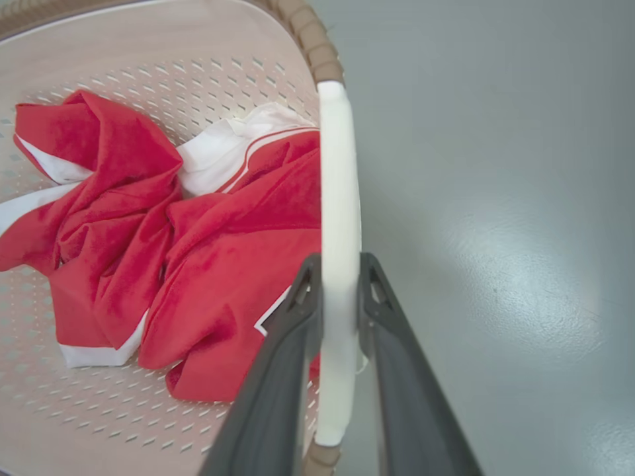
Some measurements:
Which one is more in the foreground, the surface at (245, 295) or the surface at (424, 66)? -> surface at (245, 295)
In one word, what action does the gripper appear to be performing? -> Grasping
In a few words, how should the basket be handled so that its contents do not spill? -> Keep it level and upright.
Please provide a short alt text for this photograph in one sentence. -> A gripper holds the white handle of a basket containing red and white fabric.
